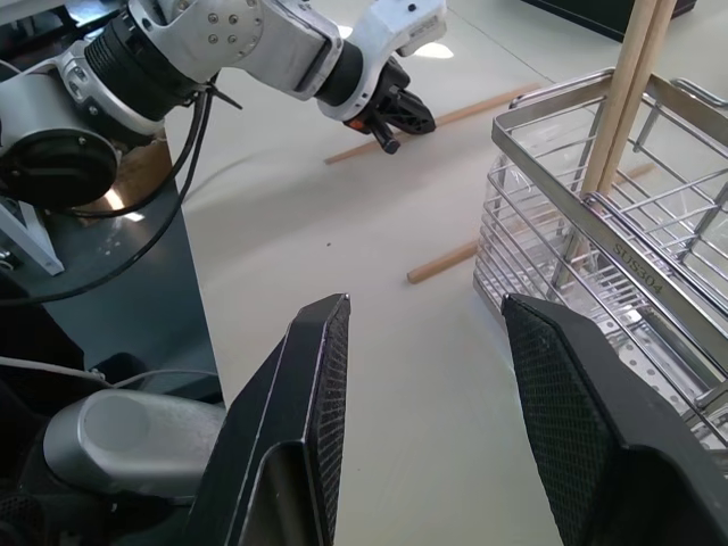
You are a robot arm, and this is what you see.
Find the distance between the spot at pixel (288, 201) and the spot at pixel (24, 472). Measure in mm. 306
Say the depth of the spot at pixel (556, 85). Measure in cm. 21.6
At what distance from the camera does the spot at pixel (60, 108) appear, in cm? 27.5
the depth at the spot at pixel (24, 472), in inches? 13.9
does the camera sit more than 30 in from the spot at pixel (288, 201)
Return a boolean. false
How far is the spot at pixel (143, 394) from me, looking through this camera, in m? 0.447
